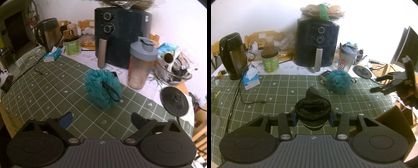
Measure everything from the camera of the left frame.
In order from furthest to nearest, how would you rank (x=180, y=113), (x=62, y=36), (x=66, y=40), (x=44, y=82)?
(x=62, y=36) > (x=66, y=40) > (x=44, y=82) > (x=180, y=113)

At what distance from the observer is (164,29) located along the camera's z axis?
41.1 cm

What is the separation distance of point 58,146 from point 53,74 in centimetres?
43.9

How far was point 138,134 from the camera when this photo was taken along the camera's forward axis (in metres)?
0.07

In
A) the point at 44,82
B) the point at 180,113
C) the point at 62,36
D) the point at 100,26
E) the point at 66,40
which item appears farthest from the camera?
the point at 62,36

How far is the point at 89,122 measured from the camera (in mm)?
271

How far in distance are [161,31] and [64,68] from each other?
60.6 cm

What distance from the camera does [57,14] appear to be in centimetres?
96.9

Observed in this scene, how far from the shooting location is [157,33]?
459 mm

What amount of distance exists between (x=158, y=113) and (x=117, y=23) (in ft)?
1.13

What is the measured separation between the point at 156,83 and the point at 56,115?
405 millimetres

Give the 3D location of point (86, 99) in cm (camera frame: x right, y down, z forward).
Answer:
(-5.5, 3.4, 32.7)

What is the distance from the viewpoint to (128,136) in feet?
0.79

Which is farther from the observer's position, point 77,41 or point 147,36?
point 77,41

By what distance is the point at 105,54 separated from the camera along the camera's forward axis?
1.173ft

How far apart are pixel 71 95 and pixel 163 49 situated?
386 millimetres

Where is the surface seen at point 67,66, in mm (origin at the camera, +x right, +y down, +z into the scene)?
(-173, -113, 459)

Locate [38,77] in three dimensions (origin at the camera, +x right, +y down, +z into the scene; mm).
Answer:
(-329, -62, 415)

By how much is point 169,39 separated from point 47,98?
715 mm

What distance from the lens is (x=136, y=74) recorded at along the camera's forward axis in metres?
0.29

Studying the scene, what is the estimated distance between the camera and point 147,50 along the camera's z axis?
0.22 meters

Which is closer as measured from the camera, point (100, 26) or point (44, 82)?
point (100, 26)

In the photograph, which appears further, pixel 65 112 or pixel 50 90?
pixel 50 90
